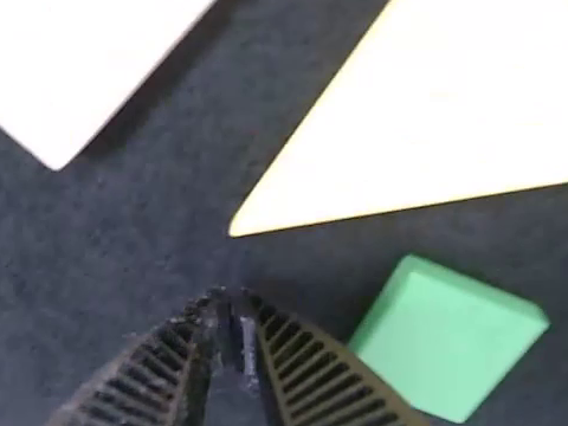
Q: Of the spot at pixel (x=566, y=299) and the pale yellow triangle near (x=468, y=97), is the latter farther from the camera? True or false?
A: False
